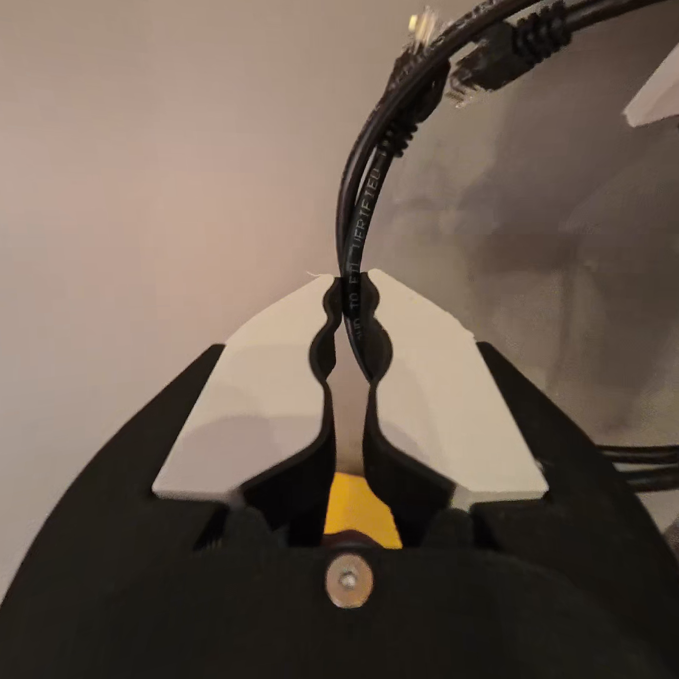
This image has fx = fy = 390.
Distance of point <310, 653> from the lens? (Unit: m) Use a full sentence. The photo places point <310, 653> at a depth of 0.046 metres.
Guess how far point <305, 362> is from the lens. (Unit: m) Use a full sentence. In this image, the depth of point <305, 362> is roughly 0.089 metres.
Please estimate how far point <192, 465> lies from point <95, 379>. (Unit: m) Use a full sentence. Measured point to point, point <192, 465> and point <95, 379> are 0.243 metres apart.
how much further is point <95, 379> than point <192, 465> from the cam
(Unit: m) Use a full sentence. Relative to point <192, 465>, point <95, 379> is further back by 0.201 metres.
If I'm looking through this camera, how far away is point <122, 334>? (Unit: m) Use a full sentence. Point <122, 334> sits 0.249 metres from the camera.
